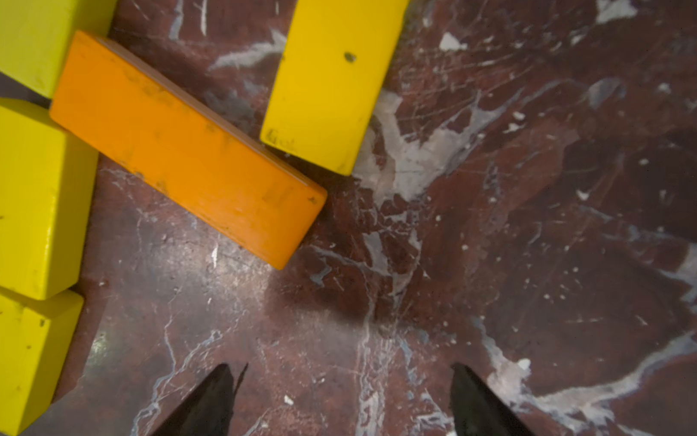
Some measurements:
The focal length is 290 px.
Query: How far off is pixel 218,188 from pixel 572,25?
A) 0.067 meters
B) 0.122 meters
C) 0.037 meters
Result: B) 0.122 meters
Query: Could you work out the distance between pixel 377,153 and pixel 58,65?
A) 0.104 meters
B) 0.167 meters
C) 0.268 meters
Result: A) 0.104 meters
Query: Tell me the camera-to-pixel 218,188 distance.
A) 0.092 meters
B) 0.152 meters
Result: A) 0.092 meters
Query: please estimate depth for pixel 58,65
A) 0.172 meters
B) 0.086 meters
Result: B) 0.086 meters
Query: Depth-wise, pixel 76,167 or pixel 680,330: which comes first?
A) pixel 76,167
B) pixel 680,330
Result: A) pixel 76,167
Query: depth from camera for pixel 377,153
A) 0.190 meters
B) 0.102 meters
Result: B) 0.102 meters
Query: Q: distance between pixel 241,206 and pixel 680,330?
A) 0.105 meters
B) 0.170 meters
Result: B) 0.170 meters
